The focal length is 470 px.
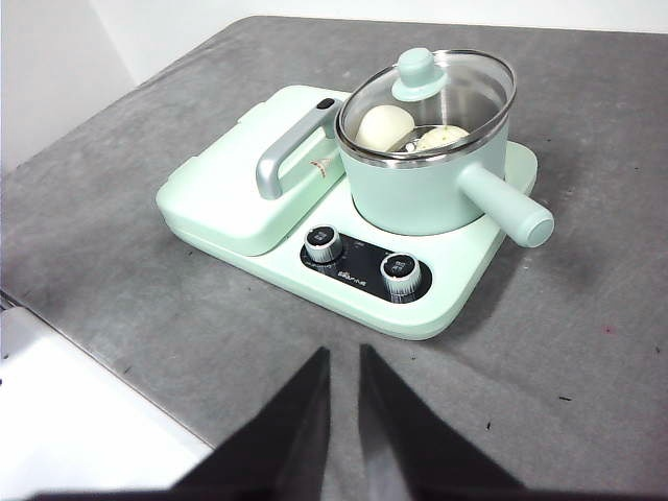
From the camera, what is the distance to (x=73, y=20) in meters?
1.376

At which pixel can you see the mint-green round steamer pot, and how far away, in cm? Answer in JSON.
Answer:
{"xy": [422, 193], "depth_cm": 39.8}

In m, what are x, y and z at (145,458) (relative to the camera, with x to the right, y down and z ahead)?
(-0.167, 0.178, 0.402)

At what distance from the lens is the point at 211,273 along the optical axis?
541 mm

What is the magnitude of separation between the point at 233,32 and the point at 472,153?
855 millimetres

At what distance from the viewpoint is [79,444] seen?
42.4 cm

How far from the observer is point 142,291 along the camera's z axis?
0.546m

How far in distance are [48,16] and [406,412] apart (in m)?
1.636

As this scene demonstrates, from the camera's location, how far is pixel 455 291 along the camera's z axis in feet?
1.268

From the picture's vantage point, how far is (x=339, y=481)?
1.173 ft

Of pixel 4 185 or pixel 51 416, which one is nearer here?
pixel 51 416

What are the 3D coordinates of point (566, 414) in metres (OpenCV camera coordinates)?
(0.168, 0.125, 0.356)

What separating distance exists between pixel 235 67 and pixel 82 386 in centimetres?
66.8

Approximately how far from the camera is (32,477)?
1.347 ft

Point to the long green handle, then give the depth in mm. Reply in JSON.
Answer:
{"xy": [505, 204], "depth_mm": 352}

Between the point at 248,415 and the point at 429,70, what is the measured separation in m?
0.328

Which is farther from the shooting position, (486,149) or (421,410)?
(486,149)

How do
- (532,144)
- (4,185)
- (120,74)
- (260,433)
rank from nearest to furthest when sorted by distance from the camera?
1. (260,433)
2. (532,144)
3. (4,185)
4. (120,74)

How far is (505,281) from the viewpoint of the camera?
0.449 m
